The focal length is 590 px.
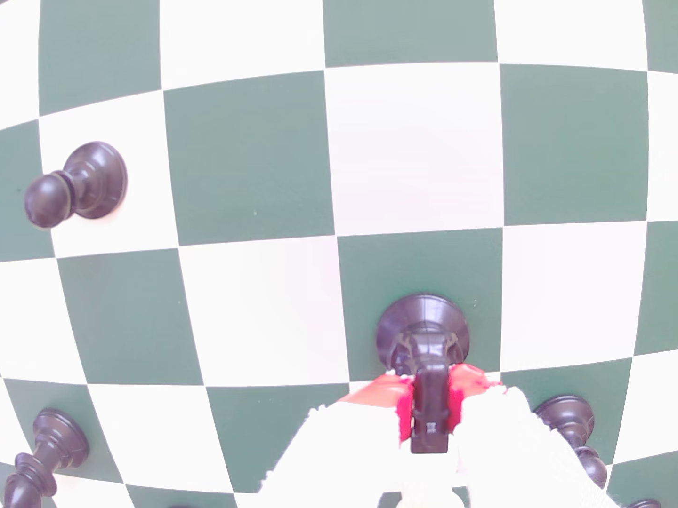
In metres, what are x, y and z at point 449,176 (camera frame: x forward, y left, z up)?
(0.123, -0.024, 0.017)

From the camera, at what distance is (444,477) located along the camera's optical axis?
5.54 inches

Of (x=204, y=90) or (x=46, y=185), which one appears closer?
(x=46, y=185)

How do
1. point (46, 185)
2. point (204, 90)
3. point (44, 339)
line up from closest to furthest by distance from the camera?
point (46, 185), point (204, 90), point (44, 339)

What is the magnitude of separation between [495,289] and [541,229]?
0.017m

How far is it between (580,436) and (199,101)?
0.121 meters

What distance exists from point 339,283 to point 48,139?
3.25 inches

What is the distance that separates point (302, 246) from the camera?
129 mm

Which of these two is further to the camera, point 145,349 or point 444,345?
point 145,349

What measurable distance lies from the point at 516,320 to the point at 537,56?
62 millimetres

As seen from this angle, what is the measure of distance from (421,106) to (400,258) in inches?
1.35

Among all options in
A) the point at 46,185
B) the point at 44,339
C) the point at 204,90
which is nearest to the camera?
the point at 46,185

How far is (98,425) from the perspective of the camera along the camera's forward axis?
14.8 cm

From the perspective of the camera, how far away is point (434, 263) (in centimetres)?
12.9

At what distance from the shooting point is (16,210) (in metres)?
0.130

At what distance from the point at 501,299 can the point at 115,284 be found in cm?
9.4

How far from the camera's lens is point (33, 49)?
4.62 inches

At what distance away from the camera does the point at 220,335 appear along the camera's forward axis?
0.449 ft

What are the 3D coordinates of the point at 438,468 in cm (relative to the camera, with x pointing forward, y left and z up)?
(14.0, -2.5, -5.6)

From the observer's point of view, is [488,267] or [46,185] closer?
[46,185]

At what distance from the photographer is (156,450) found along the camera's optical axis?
0.490 ft

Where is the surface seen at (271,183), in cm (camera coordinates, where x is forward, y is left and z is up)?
(12.5, 1.5, 1.5)

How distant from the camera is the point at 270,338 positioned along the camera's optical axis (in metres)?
0.137
